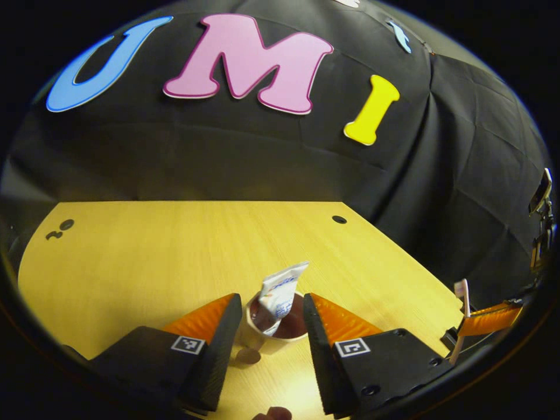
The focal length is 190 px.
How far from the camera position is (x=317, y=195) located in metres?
0.664

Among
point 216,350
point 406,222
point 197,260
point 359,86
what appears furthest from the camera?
point 406,222

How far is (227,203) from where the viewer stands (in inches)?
21.19

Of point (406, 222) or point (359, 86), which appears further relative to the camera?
point (406, 222)

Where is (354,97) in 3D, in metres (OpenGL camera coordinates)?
(0.219, 0.375, -0.419)

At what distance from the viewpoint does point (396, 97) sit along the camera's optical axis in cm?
45.9

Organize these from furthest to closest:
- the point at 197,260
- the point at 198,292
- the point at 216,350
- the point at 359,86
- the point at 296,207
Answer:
the point at 296,207
the point at 359,86
the point at 197,260
the point at 198,292
the point at 216,350

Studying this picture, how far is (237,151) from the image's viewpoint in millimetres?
437

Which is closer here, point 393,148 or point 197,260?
point 197,260

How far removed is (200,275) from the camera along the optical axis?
28.7 centimetres

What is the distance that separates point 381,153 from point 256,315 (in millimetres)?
716

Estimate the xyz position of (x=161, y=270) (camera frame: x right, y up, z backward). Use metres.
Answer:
(-0.209, -0.121, -0.266)

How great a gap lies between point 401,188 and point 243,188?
0.705 meters

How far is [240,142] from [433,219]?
2.941 ft

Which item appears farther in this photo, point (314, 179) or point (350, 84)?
point (314, 179)

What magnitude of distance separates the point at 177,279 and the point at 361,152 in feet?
2.160

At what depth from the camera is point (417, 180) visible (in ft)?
2.242

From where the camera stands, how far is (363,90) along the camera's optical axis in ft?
1.353

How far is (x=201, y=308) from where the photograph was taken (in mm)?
106

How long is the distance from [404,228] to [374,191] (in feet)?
0.941

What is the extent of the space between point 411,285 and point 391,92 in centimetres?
69.7

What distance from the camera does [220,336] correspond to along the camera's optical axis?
0.247 ft

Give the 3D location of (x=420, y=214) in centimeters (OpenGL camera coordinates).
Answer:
(67.7, -2.1, -71.2)
